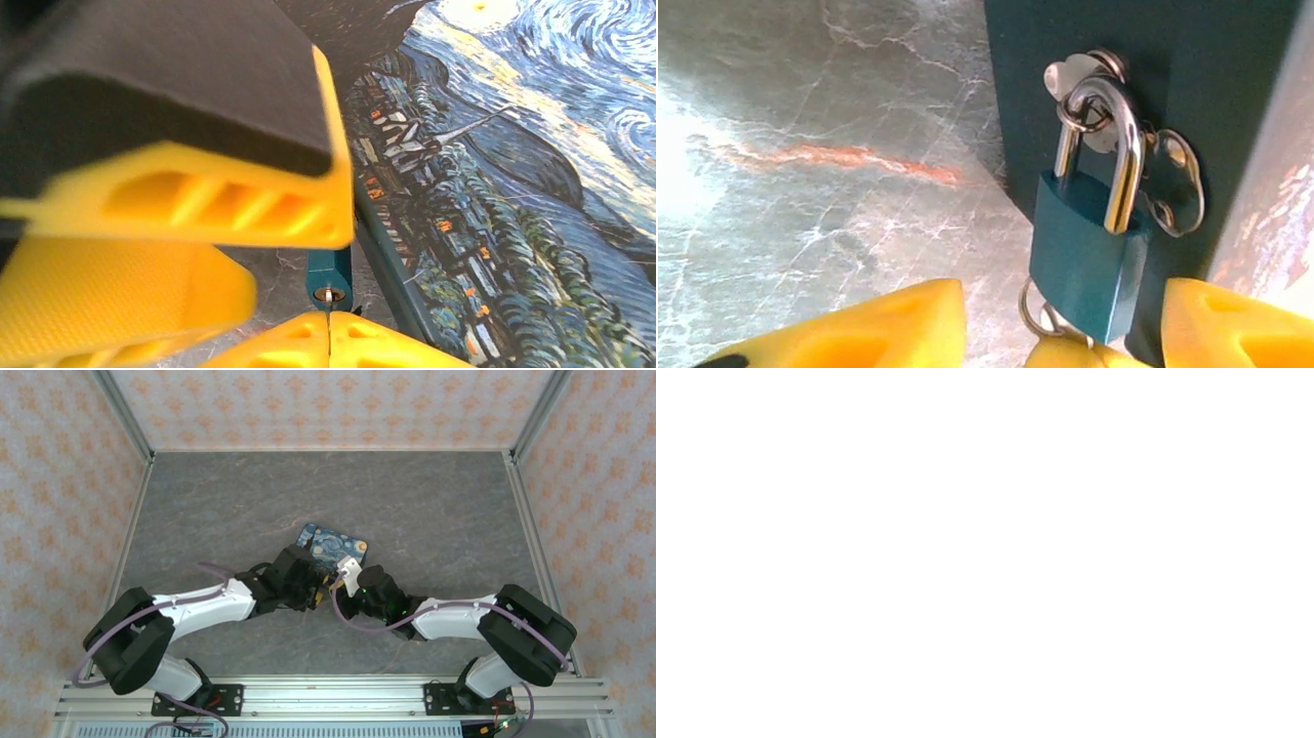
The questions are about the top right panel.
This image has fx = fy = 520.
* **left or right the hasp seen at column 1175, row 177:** Right.
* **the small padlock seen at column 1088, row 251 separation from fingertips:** 1.1 cm.
